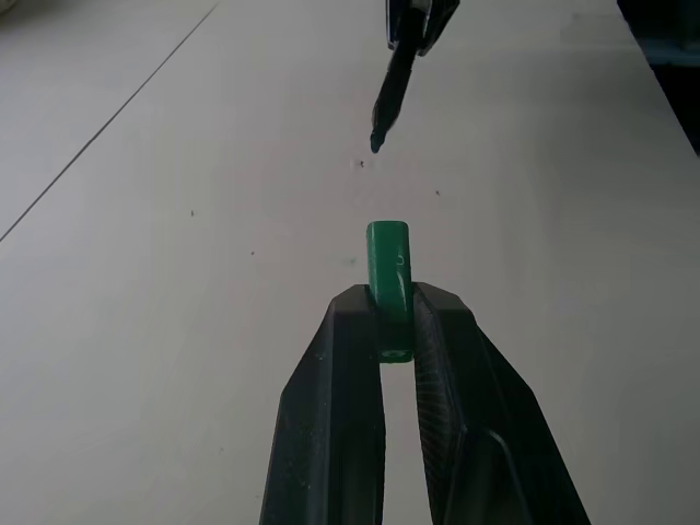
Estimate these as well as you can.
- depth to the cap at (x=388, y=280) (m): 0.097
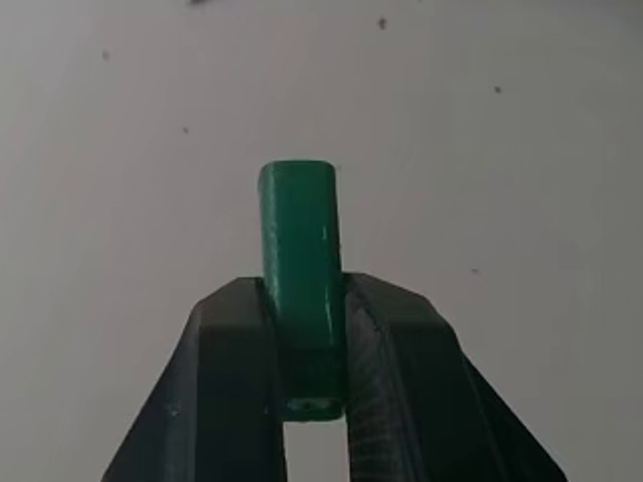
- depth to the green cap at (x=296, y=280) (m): 0.097
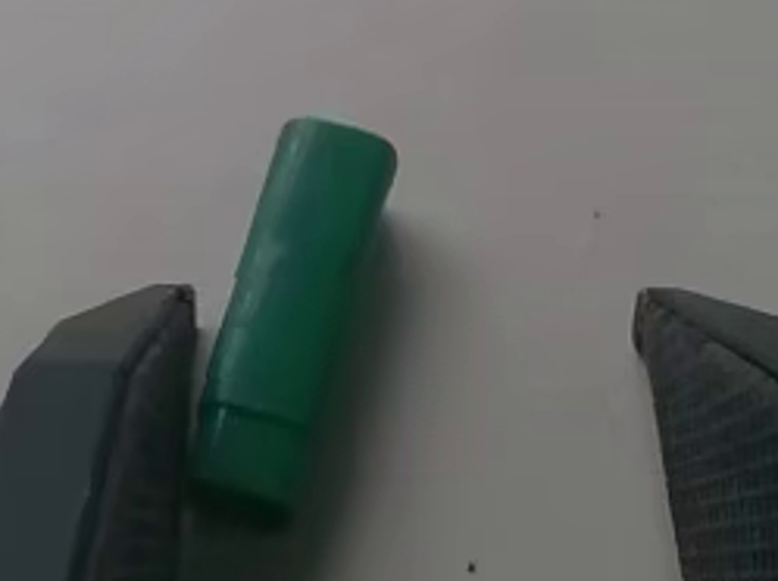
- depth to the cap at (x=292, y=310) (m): 0.098
